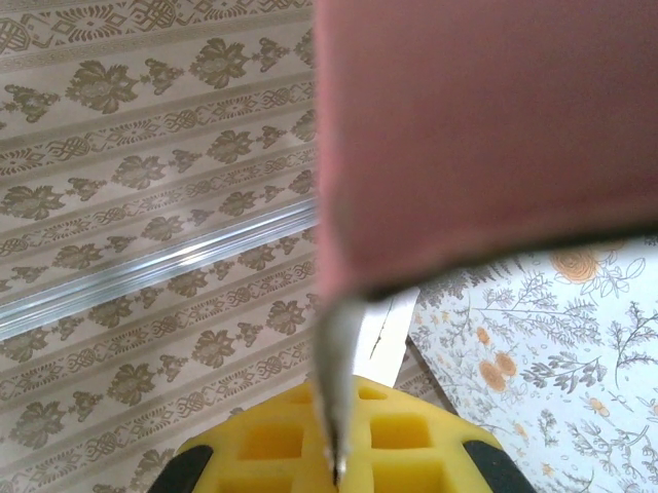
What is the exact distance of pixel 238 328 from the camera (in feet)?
2.32

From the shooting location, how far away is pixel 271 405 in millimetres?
77

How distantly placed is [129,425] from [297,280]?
36.0 cm

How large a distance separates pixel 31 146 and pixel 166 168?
0.16 m

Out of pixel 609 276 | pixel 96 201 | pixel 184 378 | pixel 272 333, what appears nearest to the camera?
pixel 609 276

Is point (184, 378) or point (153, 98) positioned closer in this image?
point (153, 98)

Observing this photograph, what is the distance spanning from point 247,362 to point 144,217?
0.29 meters

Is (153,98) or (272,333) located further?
(272,333)

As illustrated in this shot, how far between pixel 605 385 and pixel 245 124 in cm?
52.7

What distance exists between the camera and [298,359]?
27.27 inches

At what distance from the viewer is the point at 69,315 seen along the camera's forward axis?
0.68m

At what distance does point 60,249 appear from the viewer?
60.7 centimetres

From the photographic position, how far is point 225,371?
2.195 ft

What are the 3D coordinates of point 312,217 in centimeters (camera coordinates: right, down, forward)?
(-4.1, -5.9, 82.4)

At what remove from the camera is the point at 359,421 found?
0.07m

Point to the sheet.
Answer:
(483, 123)

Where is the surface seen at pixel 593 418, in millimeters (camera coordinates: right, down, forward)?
(239, 158, 363)

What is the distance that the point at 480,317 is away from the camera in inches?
18.21
